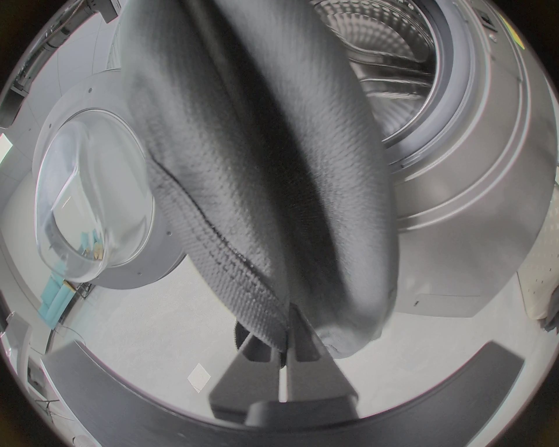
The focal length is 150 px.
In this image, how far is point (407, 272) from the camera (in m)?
0.178

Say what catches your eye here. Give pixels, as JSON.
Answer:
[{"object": "hem", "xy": [279, 326]}]

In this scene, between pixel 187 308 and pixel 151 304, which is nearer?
pixel 187 308

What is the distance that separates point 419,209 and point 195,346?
0.616 metres

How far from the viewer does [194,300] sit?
1.686 ft

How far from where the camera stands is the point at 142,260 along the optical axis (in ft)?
0.774

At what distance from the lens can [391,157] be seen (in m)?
0.116

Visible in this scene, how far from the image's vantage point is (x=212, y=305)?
0.473 metres

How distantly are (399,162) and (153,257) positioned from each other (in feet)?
1.337

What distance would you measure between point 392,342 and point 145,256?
1.764 ft

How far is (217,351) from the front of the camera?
1.077ft

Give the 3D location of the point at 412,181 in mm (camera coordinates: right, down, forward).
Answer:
(127, -40, 114)

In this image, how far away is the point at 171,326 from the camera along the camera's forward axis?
43.2cm

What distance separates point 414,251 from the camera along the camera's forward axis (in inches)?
6.01

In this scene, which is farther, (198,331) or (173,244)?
(198,331)

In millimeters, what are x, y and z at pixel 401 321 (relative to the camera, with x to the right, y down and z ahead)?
(270, 218, 241)

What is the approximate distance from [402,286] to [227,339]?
0.448 m
